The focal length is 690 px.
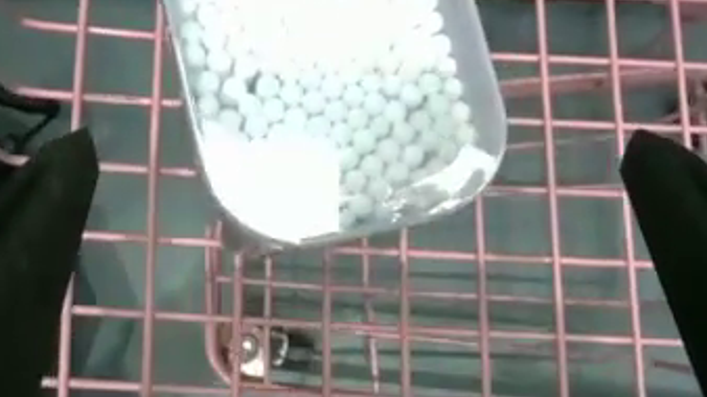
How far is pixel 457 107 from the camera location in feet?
0.526

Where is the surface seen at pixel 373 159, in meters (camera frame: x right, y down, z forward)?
(0.003, -0.008, 0.157)

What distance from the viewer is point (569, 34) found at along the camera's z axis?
904mm

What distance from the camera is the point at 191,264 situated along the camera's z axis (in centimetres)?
82.1

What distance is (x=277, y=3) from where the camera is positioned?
15.8 cm

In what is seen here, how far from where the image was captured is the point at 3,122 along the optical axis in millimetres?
732

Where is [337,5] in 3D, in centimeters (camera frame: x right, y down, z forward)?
(-0.5, -4.5, 15.9)

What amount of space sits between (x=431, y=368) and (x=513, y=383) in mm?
97

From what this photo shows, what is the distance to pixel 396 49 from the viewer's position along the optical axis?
15.9 cm

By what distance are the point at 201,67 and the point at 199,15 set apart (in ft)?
0.041

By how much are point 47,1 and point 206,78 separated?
0.785 metres

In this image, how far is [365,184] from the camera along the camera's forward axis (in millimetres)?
156

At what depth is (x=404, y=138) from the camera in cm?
15.8

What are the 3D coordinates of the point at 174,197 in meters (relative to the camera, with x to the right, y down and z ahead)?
(-0.224, 0.000, 0.830)

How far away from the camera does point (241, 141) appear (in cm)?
15.4
